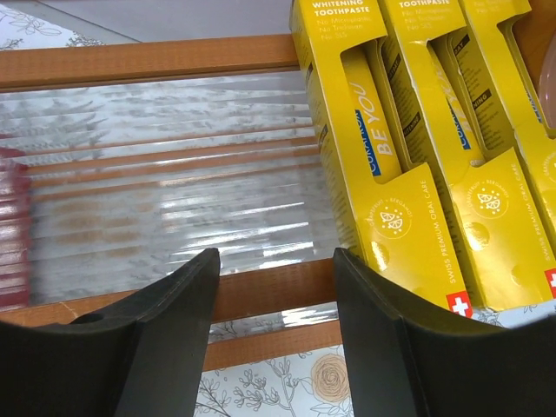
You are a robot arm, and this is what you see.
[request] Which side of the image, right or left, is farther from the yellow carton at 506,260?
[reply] left
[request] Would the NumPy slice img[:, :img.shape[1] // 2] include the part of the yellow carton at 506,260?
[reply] no
